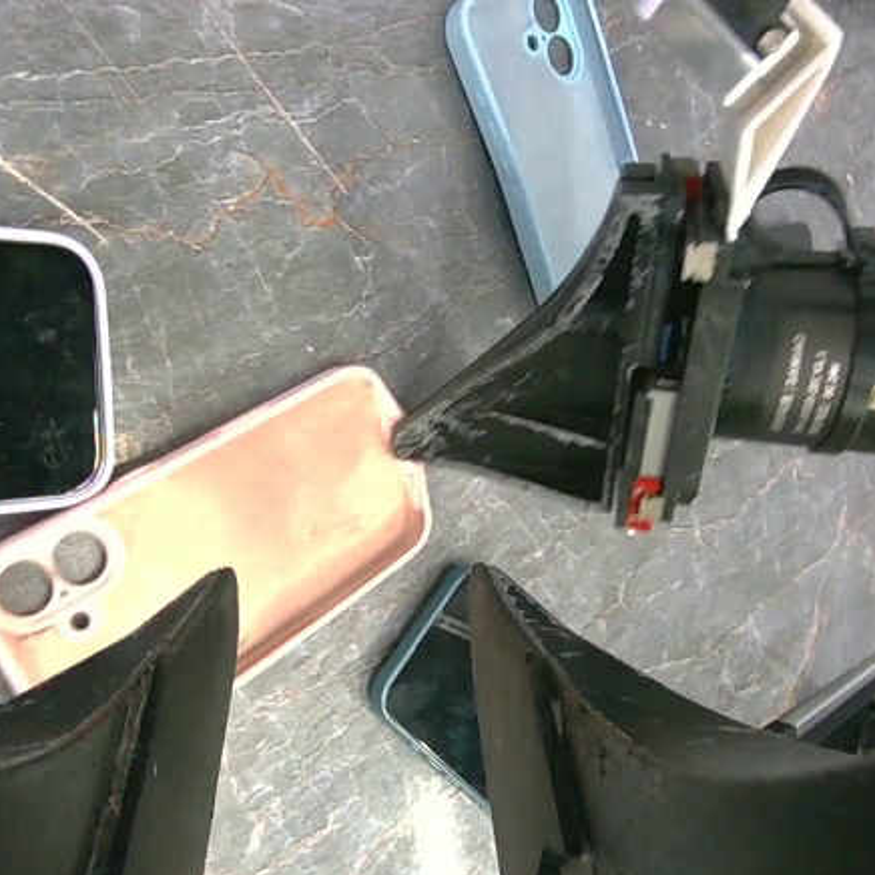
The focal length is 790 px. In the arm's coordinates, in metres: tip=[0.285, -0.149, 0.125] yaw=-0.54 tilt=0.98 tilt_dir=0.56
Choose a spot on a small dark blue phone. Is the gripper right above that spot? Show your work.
Small dark blue phone: at (422, 683)
Spot straight below the gripper: (150, 531)
Gap right in the picture ≈ 0.104 m
Gap up in the picture ≈ -0.065 m
Picture right, in the arm's axes = (cos(yaw), sin(yaw)) = (cos(-0.54), sin(-0.54)) = (0.858, -0.514)
Picture up, in the arm's axes = (-sin(yaw), cos(yaw)) = (0.514, 0.858)
Move = gap right * picture right + gap up * picture up = 0.104 * (0.858, -0.514) + (-0.065) * (0.514, 0.858) = (0.056, -0.109) m
New position = tip + move = (0.285, -0.149) + (0.056, -0.109) = (0.341, -0.258) m
Distance to move = sqrt(0.056^2 + (-0.109)^2) = 0.123 m
Lined up (within 0.02 m)? 0.123 >= 0.02, so no
